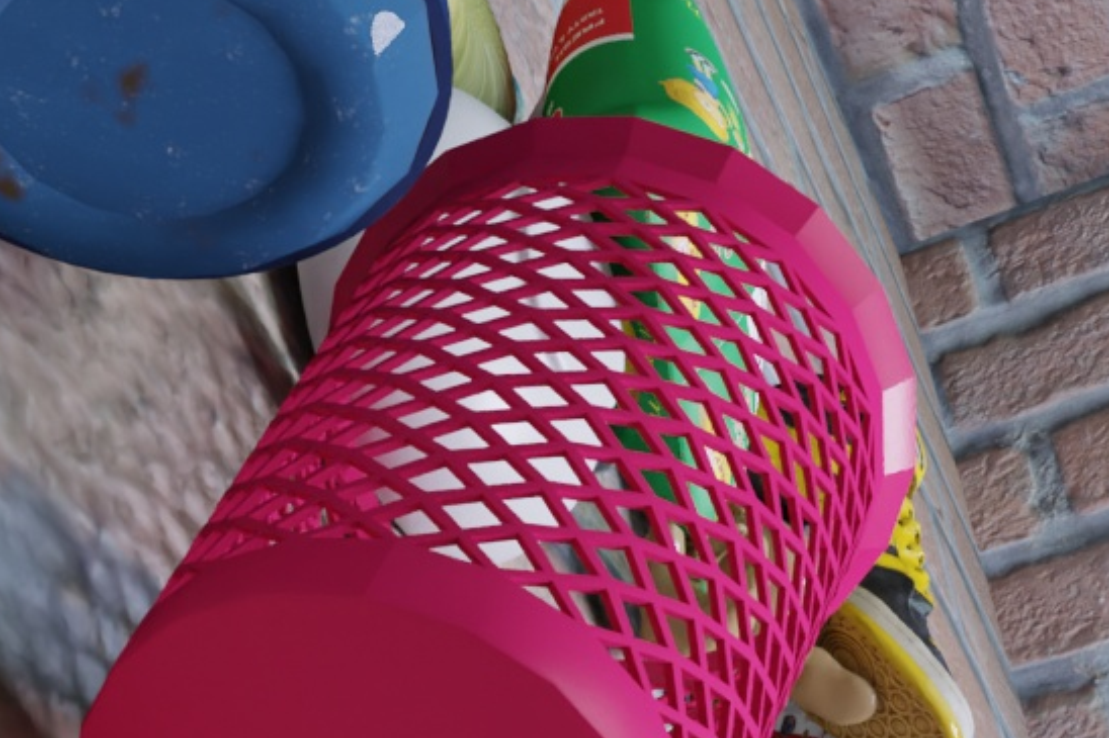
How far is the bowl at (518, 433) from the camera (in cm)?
65.5
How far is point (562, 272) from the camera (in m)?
0.856
